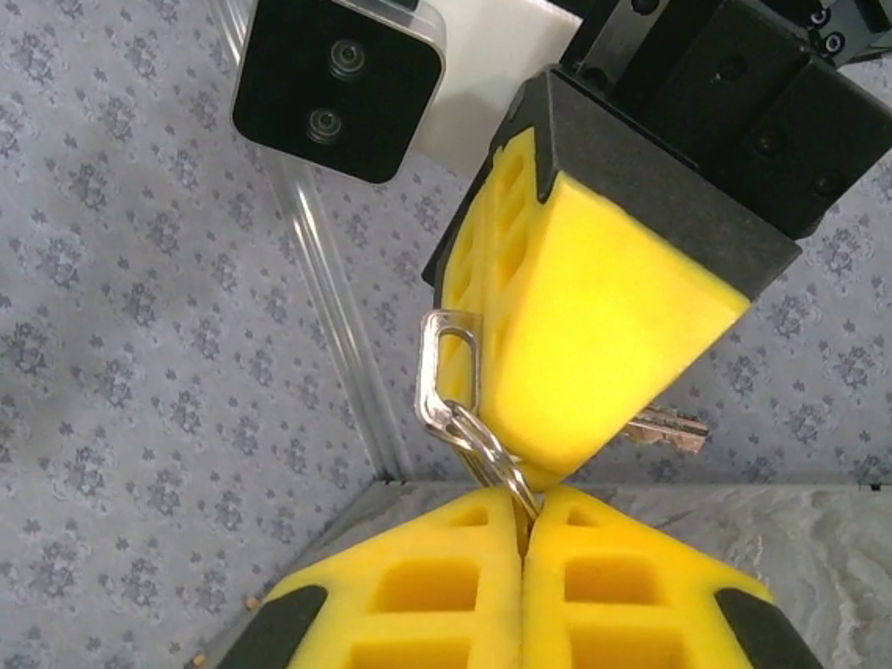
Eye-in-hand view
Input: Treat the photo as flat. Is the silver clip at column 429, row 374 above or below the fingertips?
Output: In the photo, the silver clip at column 429, row 374 is above the fingertips.
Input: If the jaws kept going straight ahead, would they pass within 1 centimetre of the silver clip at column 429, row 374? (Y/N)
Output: N.
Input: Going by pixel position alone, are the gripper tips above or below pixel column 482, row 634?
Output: In the frame, the gripper tips are above pixel column 482, row 634.
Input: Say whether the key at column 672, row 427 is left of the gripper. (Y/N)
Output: N.
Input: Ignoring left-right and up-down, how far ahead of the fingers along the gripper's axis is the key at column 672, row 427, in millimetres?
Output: Still 13 millimetres.
